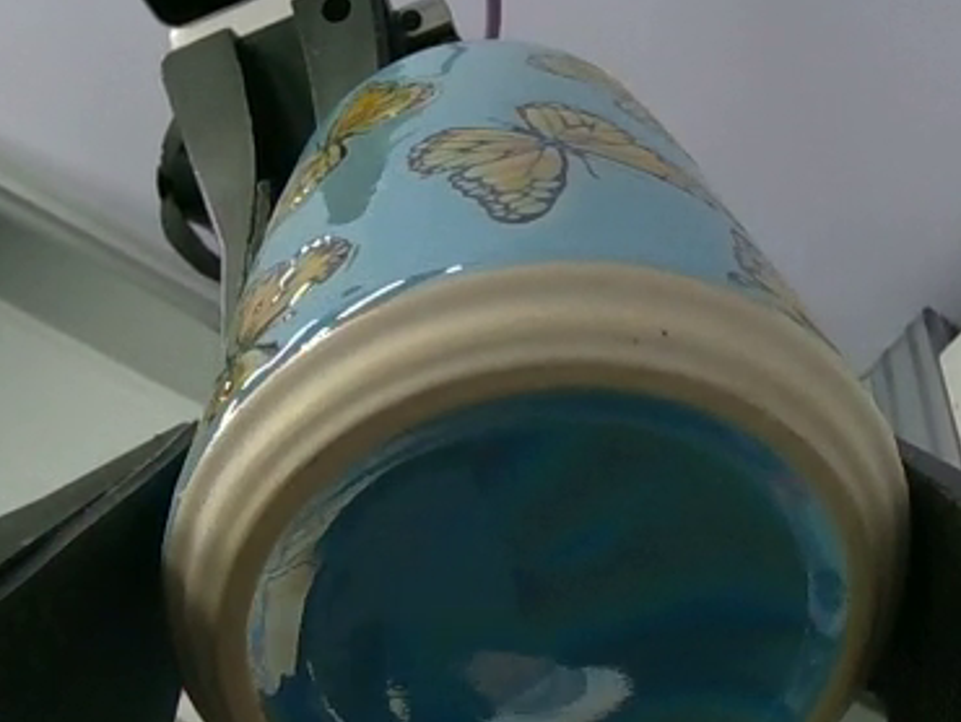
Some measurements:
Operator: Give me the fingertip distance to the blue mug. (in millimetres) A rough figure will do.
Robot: 46 millimeters
